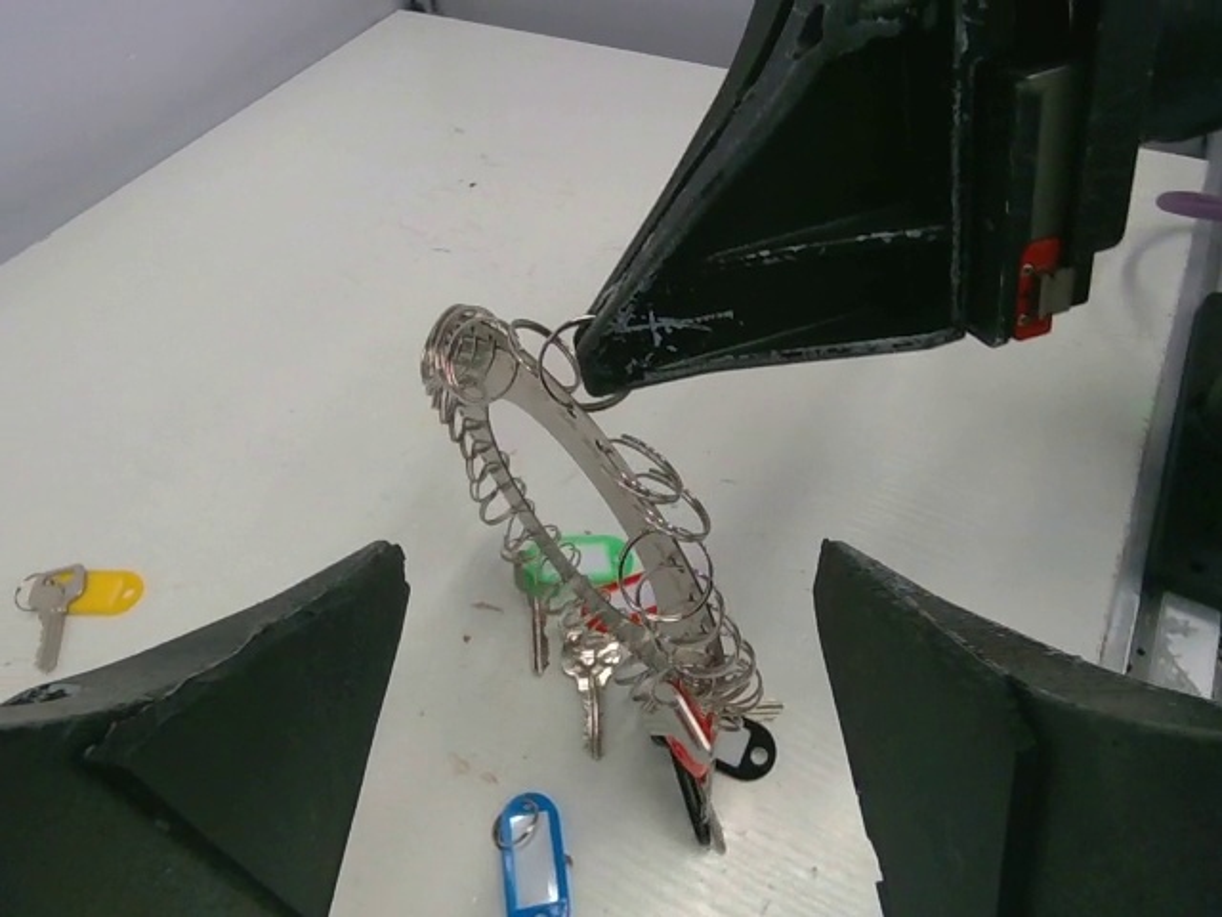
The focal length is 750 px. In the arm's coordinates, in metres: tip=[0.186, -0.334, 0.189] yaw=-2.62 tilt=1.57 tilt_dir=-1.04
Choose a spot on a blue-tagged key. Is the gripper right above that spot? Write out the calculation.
Blue-tagged key: pixel (527, 839)
Going straight down, the gripper lands at: (643, 799)
Gap right in the picture ≈ -0.042 m
Gap up in the picture ≈ -0.014 m
Picture right, in the arm's axes = (cos(yaw), sin(yaw)) = (cos(-2.62), sin(-2.62)) = (-0.867, -0.498)
Picture up, in the arm's axes = (-sin(yaw), cos(yaw)) = (0.498, -0.867)
Move = gap right · picture right + gap up · picture up = -0.042 · (-0.867, -0.498) + (-0.014) · (0.498, -0.867) = (0.029, 0.033) m
Target = tip + move = (0.186, -0.334) + (0.029, 0.033) = (0.215, -0.301) m
Distance to move = √(0.029² + 0.033²) = 0.044 m
Lined up (within 0.02 m)? 0.044 ≥ 0.02, so no
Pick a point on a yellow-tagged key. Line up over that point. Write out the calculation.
Yellow-tagged key: pixel (111, 591)
Going straight down, the gripper lands at: (643, 799)
Gap right in the picture ≈ -0.249 m
Gap up in the picture ≈ 0.091 m
Picture right, in the arm's axes = (cos(yaw), sin(yaw)) = (cos(-2.62), sin(-2.62)) = (-0.867, -0.498)
Picture up, in the arm's axes = (-sin(yaw), cos(yaw)) = (0.498, -0.867)
Move = gap right · picture right + gap up · picture up = -0.249 · (-0.867, -0.498) + 0.091 · (0.498, -0.867) = (0.261, 0.045) m
Target = tip + move = (0.186, -0.334) + (0.261, 0.045) = (0.447, -0.289) m
Distance to move = √(0.261² + 0.045²) = 0.265 m
Lined up already (within 0.02 m)? 0.265 ≥ 0.02, so no
